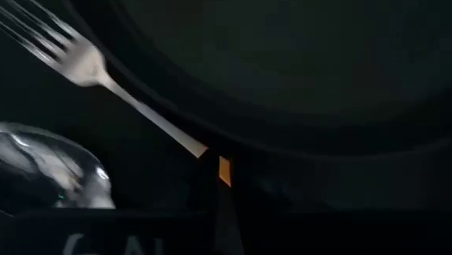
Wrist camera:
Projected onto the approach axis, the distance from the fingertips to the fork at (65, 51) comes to 0.025 meters.
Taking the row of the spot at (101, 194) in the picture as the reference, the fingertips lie above it.
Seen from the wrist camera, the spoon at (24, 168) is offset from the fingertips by 0.093 meters to the left.
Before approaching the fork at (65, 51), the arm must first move 0.076 meters to the left and 0.045 meters up.
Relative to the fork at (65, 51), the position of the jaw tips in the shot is lower.
